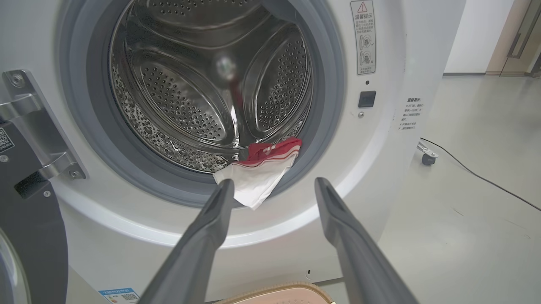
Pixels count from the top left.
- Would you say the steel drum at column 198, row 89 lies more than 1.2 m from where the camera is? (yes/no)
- no
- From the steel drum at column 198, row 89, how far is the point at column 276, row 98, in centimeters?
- around 20.4 cm
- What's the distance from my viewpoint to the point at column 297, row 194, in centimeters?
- around 32.6 cm
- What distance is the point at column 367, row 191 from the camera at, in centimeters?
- around 32.0 cm
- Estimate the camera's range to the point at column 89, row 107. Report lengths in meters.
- around 0.214 m
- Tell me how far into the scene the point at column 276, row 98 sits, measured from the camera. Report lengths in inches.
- around 22.2 in
